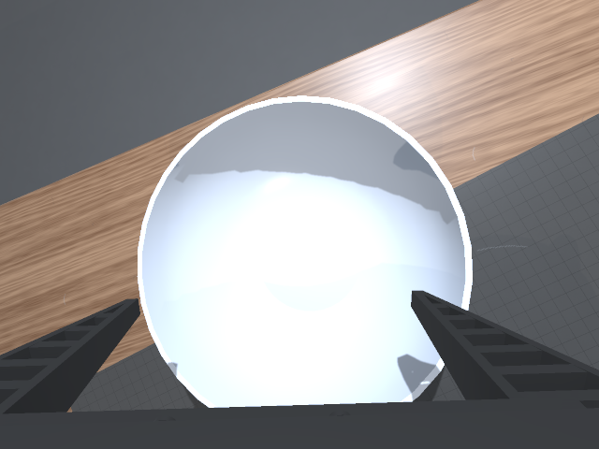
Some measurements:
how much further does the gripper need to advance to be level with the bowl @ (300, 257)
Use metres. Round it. 0.10 metres
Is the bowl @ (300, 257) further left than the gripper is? no
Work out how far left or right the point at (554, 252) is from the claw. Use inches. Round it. 6 inches right
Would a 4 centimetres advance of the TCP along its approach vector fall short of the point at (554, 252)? yes
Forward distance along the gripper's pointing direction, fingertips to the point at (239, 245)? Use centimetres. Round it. 10 centimetres
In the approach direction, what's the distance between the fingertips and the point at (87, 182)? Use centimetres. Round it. 15 centimetres
